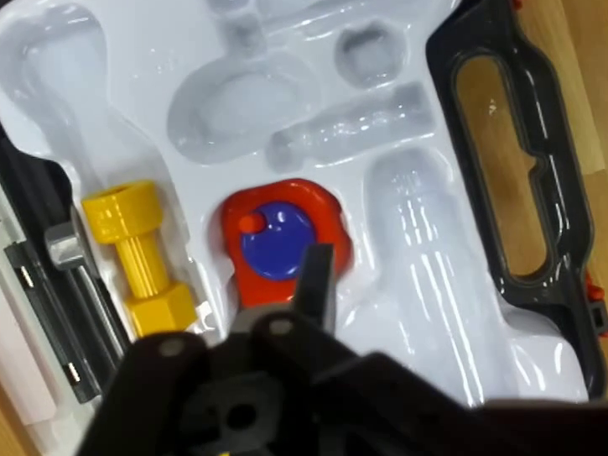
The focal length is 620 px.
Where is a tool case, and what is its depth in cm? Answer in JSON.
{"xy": [220, 57], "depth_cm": 25.1}
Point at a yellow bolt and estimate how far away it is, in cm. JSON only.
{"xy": [123, 211], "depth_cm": 25.0}
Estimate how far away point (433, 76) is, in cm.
25.9
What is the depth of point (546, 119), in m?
0.269
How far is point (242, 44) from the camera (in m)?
0.256
